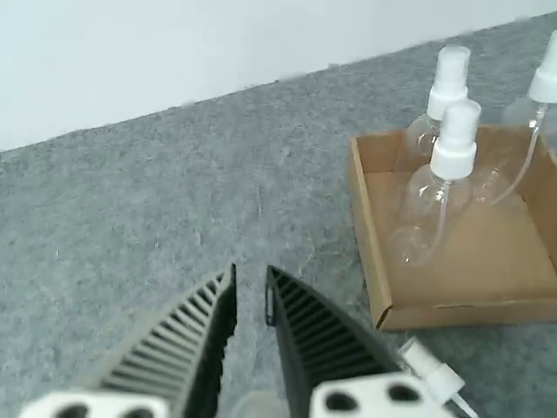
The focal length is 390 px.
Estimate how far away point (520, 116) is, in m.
0.27
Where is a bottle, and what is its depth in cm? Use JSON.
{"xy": [438, 195], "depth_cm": 23.9}
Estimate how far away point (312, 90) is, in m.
0.40
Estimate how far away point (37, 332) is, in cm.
29.6
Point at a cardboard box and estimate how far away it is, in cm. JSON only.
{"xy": [493, 276], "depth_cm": 28.8}
